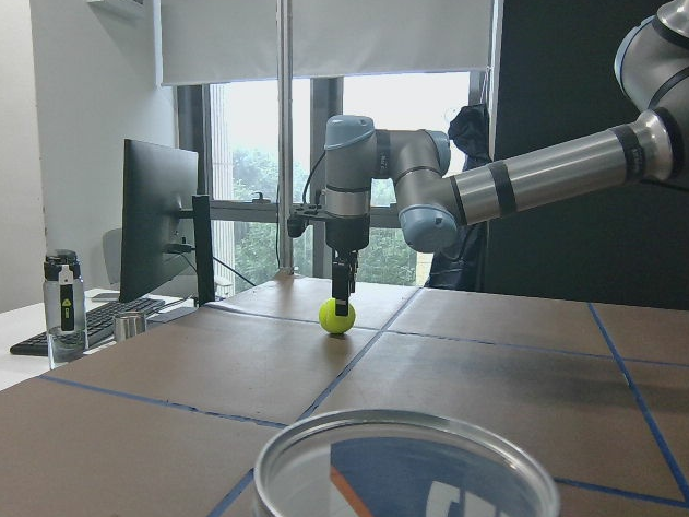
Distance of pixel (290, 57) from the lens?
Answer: approx. 135.0 cm
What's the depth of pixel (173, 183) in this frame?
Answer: approx. 120.2 cm
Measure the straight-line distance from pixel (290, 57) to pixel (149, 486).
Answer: approx. 115.3 cm
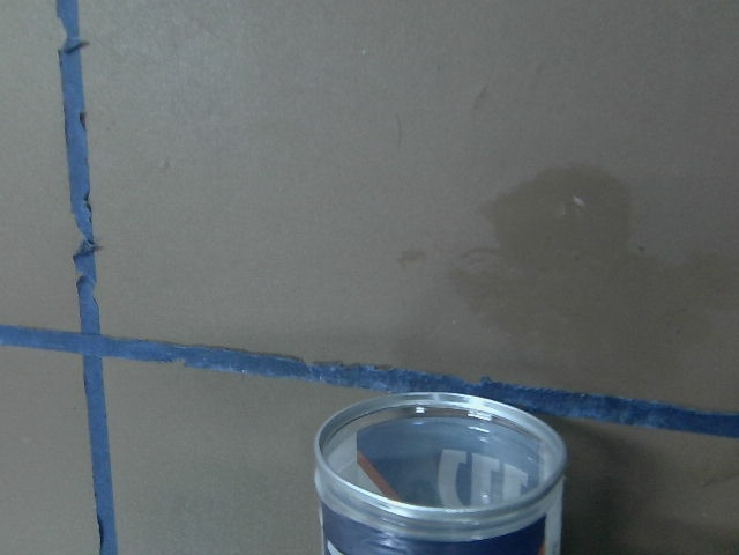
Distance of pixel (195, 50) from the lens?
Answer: approx. 20.4 cm
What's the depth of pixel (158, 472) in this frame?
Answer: approx. 24.5 cm
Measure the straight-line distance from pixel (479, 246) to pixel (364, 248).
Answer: approx. 4.3 cm
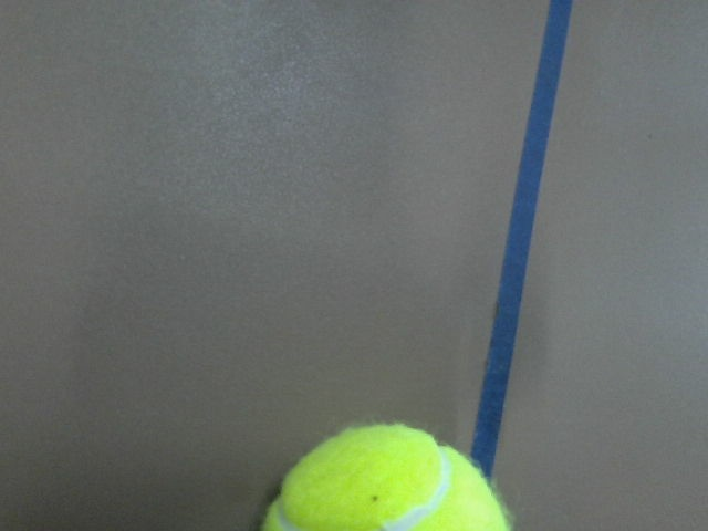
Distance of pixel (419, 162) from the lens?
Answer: approx. 18.5 cm
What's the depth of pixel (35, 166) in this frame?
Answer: approx. 15.3 cm
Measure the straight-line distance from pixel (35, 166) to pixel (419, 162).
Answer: approx. 12.4 cm
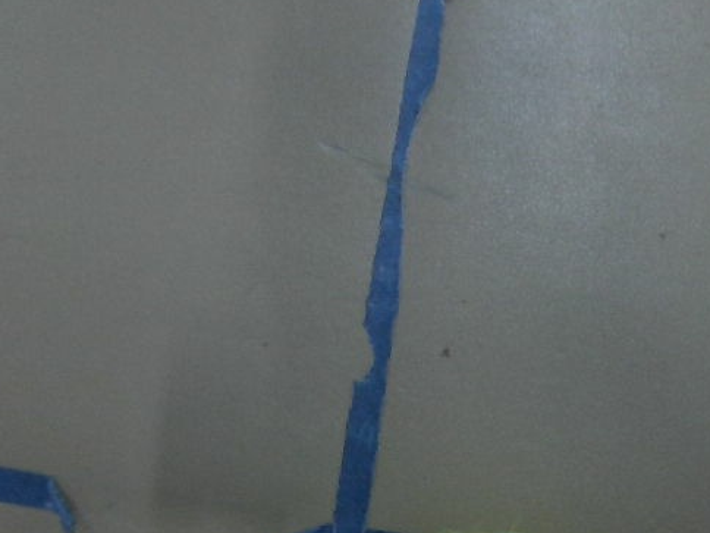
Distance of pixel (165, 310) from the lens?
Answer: approx. 21.9 cm
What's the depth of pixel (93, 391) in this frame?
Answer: approx. 21.6 cm
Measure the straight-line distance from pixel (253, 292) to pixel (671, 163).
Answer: approx. 13.7 cm
